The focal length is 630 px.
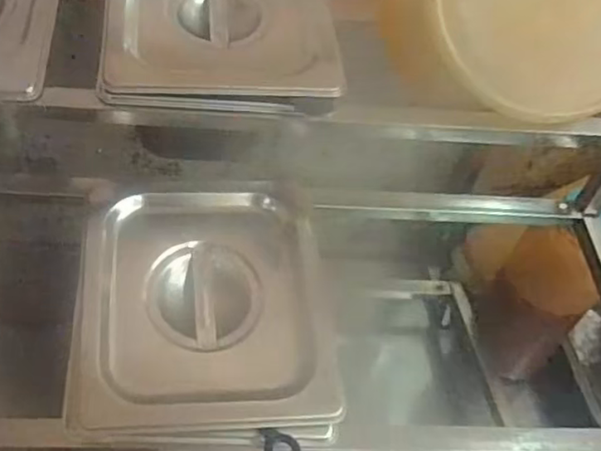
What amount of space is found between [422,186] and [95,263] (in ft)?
1.406

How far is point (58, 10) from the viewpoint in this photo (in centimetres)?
41.3

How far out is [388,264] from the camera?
805mm

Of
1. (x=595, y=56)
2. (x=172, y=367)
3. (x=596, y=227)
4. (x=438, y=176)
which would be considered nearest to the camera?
(x=172, y=367)

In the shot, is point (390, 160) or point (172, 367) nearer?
point (172, 367)

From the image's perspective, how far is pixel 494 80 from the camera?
1.374 ft

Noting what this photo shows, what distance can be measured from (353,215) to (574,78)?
15.57 inches

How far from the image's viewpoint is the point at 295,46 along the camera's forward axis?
43.4 cm

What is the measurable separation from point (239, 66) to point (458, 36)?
14.0cm

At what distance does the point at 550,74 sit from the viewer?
42.5 cm

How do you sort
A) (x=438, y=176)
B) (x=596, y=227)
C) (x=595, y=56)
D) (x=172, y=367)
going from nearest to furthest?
(x=172, y=367) → (x=595, y=56) → (x=596, y=227) → (x=438, y=176)

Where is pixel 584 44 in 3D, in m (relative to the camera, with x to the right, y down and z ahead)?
(0.178, -0.117, 0.425)

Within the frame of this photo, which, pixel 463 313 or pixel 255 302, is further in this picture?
pixel 463 313

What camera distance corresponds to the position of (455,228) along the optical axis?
0.781 metres

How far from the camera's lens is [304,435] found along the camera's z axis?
1.273 feet

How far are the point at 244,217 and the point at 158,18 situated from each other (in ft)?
0.503

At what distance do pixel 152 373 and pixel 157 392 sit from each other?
1.1 centimetres

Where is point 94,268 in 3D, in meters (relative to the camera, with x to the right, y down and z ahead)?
(-0.135, 0.028, 0.400)

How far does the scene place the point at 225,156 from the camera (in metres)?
0.689

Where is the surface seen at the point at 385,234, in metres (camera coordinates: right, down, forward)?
(0.099, 0.009, 0.797)

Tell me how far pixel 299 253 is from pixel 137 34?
7.37 inches

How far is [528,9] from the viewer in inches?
16.31

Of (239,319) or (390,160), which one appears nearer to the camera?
(239,319)
